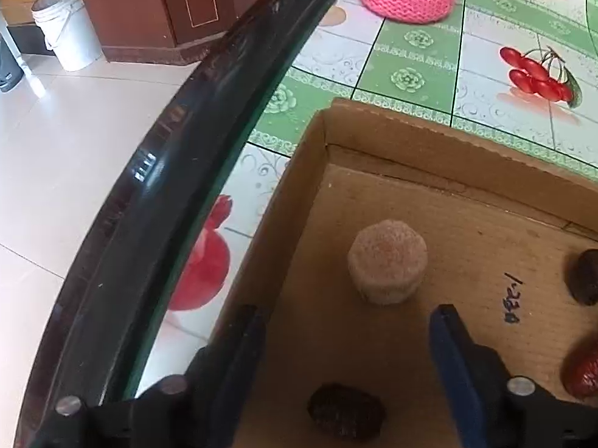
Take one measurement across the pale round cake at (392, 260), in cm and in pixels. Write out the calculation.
Actual span ≈ 3.0 cm
Endpoints: (350, 276), (427, 248)
Span in the image = sqrt((427 - 350)^2 + (276 - 248)^2) = 82 px
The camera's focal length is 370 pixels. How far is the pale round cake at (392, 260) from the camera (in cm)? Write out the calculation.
Depth = focal length * actual span / span in the image = 370 * 3.0 / 82 = 13.5 cm
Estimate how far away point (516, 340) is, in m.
0.141
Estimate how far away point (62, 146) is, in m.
1.052
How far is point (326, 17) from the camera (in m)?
0.239
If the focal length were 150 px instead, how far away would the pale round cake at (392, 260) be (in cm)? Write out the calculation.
Depth = focal length * actual span / span in the image = 150 * 3.0 / 82 = 5.5 cm
